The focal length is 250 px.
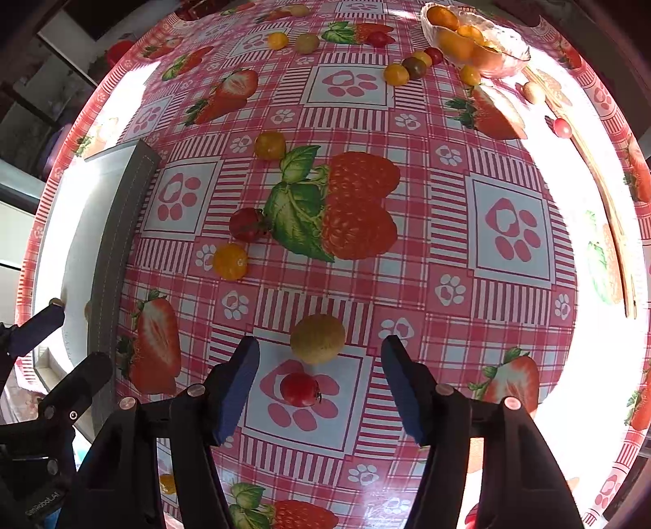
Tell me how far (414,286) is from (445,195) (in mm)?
63

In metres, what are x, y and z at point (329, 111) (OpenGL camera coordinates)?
(0.008, 0.130, -0.163)

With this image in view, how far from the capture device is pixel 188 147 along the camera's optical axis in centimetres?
18.1

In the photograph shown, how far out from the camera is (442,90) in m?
0.15

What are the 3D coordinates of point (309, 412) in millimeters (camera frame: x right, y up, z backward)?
(-6, -79, -132)

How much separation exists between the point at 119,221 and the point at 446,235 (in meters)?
0.25

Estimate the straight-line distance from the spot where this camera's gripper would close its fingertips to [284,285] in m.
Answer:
0.04

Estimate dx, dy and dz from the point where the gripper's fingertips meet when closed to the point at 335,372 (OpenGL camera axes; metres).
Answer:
(0.008, -0.017, -0.004)

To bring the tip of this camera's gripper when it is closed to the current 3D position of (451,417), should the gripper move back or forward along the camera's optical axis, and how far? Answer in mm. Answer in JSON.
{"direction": "back", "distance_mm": 71}

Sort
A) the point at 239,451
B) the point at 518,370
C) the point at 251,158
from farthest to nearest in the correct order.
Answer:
the point at 251,158 > the point at 239,451 > the point at 518,370

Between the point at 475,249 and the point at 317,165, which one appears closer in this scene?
the point at 475,249

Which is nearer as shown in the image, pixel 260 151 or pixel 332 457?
pixel 332 457

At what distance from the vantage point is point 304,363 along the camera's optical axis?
137 mm

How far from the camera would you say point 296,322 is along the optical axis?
142 mm

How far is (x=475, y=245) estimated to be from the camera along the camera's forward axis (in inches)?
5.16

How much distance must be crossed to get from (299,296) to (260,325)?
0.098 ft

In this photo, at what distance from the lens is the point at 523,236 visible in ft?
0.41

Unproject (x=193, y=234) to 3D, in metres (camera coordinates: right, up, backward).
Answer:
(-0.092, 0.032, -0.164)

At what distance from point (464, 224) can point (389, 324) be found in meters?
0.08

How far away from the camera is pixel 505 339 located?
0.12 meters

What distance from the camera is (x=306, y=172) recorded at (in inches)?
6.17

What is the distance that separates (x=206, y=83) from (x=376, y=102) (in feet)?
0.66

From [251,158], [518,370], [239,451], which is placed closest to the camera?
[518,370]

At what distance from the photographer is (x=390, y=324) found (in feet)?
0.44

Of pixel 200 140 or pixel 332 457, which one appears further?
pixel 200 140

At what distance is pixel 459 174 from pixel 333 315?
125mm

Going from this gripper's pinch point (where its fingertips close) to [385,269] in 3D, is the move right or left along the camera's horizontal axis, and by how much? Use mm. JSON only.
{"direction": "right", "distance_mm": 36}
